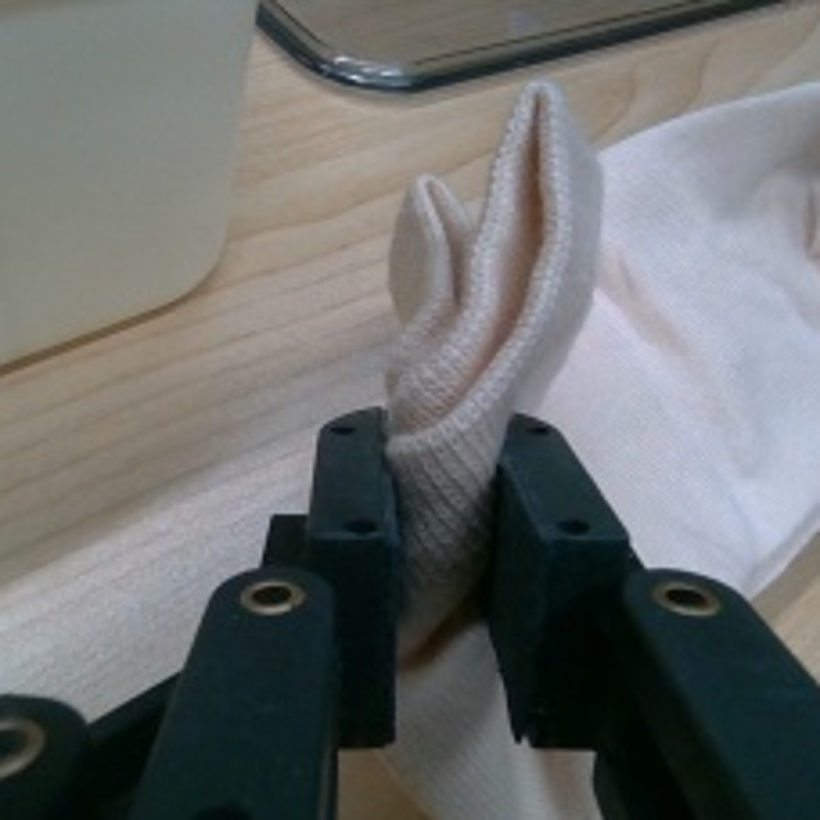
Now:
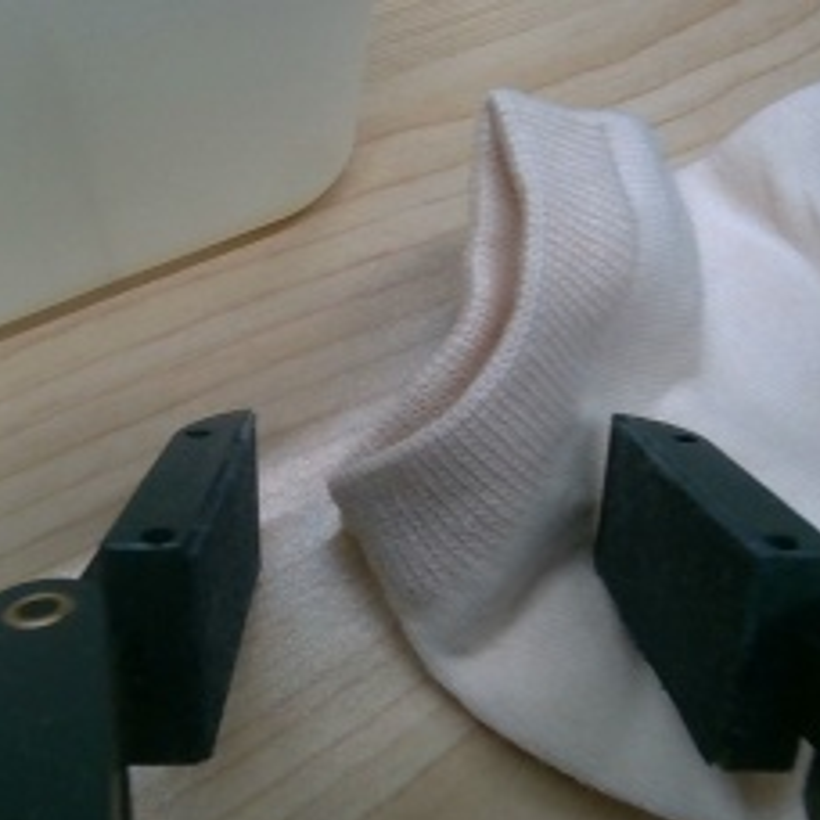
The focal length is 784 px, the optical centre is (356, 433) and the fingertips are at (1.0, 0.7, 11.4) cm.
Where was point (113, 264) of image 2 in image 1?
[20, 343]
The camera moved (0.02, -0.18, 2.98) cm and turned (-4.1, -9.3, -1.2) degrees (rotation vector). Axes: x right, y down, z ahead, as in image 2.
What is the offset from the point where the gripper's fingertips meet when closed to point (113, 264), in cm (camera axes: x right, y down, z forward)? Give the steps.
Same point in image 1: (20, 343)
Lens distortion: small
With the camera's turn undone = (20, 343) rotated by (4.1, 9.3, 1.2) degrees = (162, 286)
Parallax in x = 162 - 113 = 49 px
Pixels from centre = 162 - 356 = -194 px
Depth = (focal length * move right - pixels from centre * move ahead) / parallax = (784 * 0.02 - (-194) * 2.98) / 49 = (15.68 - (-578.12)) / 49 = 593.8 / 49 = 12.1 cm
Right of the camera = (x - centre x) * depth / focal length = (113 - 356) * 12.1 / 784 = -3.8 cm
Down from the camera = (y - centre y) * depth / focal length = (264 - 433) * 12.1 / 784 = -2.6 cm
From the fingertips = (right, down, depth) - fingertips = (-3.8, -2.6, 12.1) - (1.0, 0.7, 11.4) = (-4.8, -3.3, 0.7) cm
Would the fingertips close on that exact spot? no
